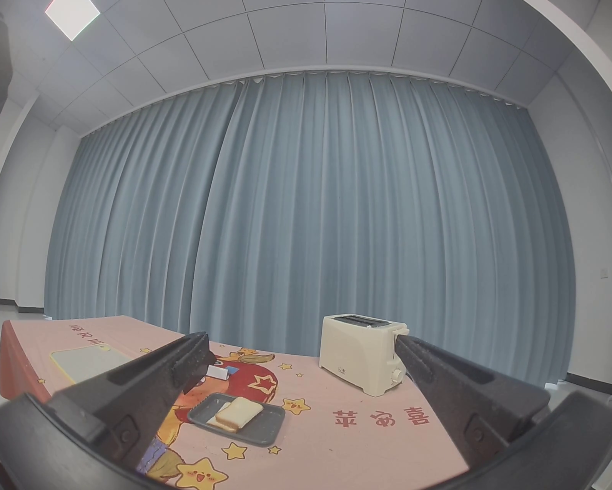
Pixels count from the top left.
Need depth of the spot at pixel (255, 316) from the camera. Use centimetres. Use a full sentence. The distance from the camera to the spot at pixel (255, 316) is 115 centimetres.
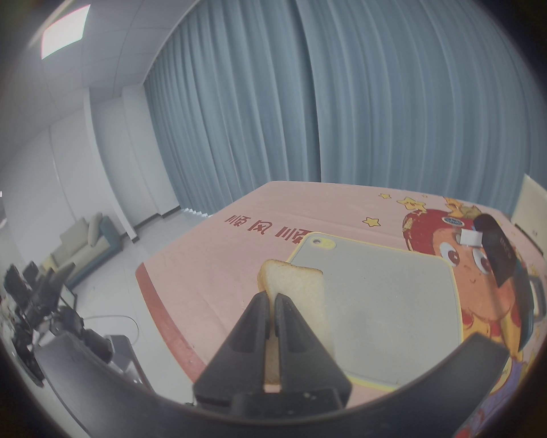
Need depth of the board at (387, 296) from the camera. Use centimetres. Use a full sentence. The distance from the camera to the board at (387, 296) is 14 centimetres.
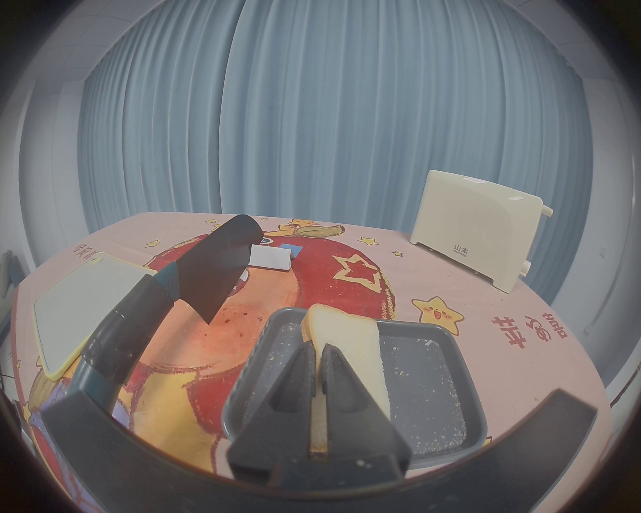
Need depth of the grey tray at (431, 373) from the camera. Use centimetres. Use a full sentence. The distance from the camera to the grey tray at (431, 373) is 10 centimetres.
